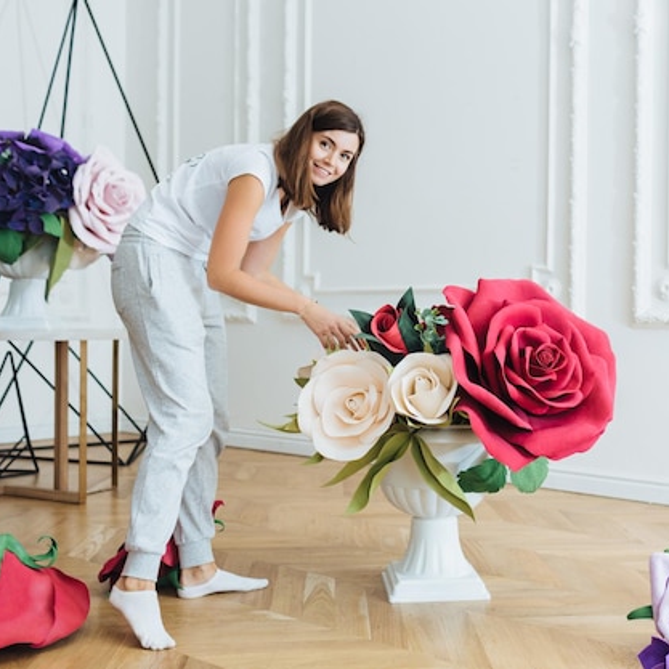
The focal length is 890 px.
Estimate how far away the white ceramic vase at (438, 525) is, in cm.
175.1
